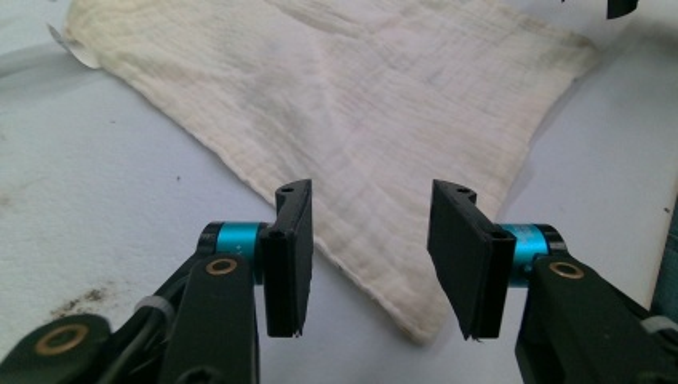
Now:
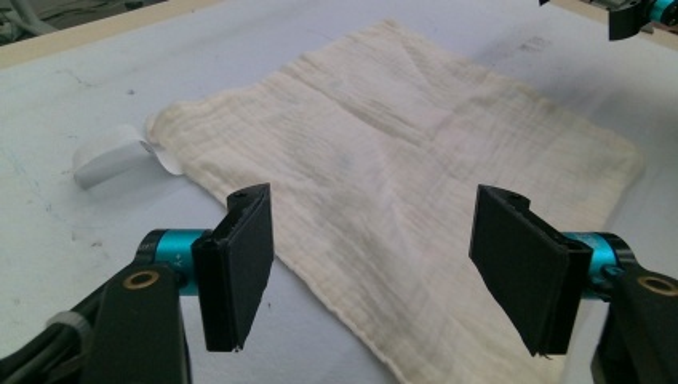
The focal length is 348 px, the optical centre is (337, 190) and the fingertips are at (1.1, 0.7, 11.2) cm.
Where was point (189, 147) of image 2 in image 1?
[105, 38]
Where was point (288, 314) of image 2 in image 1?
[199, 186]
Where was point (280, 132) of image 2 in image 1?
[211, 30]
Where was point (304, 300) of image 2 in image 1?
[217, 172]
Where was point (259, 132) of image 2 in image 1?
[189, 31]
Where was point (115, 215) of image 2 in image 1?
[21, 103]
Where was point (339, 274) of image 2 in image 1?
[257, 148]
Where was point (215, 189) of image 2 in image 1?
[132, 78]
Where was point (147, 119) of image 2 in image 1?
[64, 16]
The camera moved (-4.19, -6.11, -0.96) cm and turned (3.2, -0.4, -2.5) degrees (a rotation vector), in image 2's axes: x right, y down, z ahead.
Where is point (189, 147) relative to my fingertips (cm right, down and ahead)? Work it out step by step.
Match in image 1: (105, 38)
Lens distortion: small
Without the rotation = (105, 38) rotated by (-3.2, 0.4, 2.5) degrees = (120, 52)
Disparity in y = 52 − 147 = -95 px
Pixels from centre = 52 − 190 = -138 px
Depth = (focal length × move down − pixels from centre × move ahead) / disparity = (348 × (-6.11) − (-138) × (-0.96)) / (-95) = (-2126.28 − 132.48) / (-95) = -2258.76 / (-95) = 23.8 cm
Right of the camera = (x − centre x) × depth / focal length = (189 − 337) × 23.8 / 348 = -10.1 cm
Down from the camera = (y − centre y) × depth / focal length = (147 − 190) × 23.8 / 348 = -2.9 cm
From the fingertips = (right, down, depth) − fingertips = (-10.1, -2.9, 23.8) − (1.1, 0.7, 11.2) = (-11.2, -3.6, 12.6) cm
Between the fingers? no
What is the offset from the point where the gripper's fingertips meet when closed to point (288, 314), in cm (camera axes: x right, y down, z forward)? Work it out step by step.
Match in image 1: (199, 186)
Lens distortion: small
Without the rotation = (199, 186) rotated by (-3.2, 0.4, 2.5) degrees = (202, 199)
Disparity in y = 199 − 314 = -115 px
Pixels from centre = 199 − 190 = 9 px
Depth = (focal length × move down − pixels from centre × move ahead) / disparity = (348 × (-6.11) − 9 × (-0.96)) / (-115) = (-2126.28 − (-8.64)) / (-115) = -2117.64 / (-115) = 18.4 cm
Right of the camera = (x − centre x) × depth / focal length = (288 − 337) × 18.4 / 348 = -2.6 cm
Down from the camera = (y − centre y) × depth / focal length = (314 − 190) × 18.4 / 348 = 6.6 cm
From the fingertips = (right, down, depth) − fingertips = (-2.6, 6.6, 18.4) − (1.1, 0.7, 11.2) = (-3.7, 5.9, 7.2) cm
Between the fingers? no
